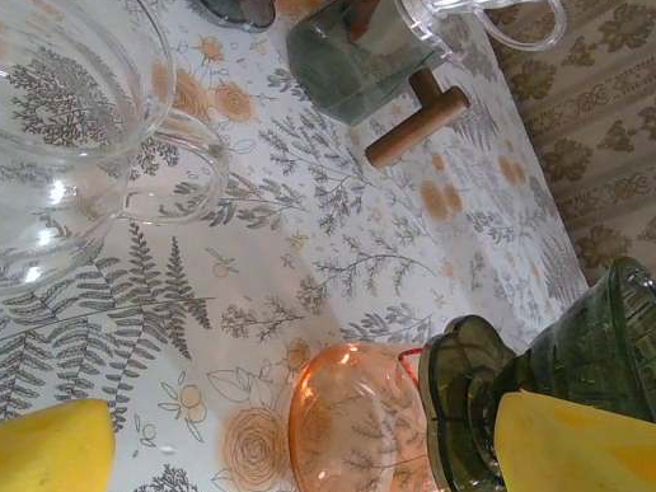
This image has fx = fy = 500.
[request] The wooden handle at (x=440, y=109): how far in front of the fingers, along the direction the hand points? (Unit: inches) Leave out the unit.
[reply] 10.6
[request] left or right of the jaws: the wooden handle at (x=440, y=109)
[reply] right
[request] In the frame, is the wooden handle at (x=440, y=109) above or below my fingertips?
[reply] above
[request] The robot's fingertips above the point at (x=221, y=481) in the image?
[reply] yes
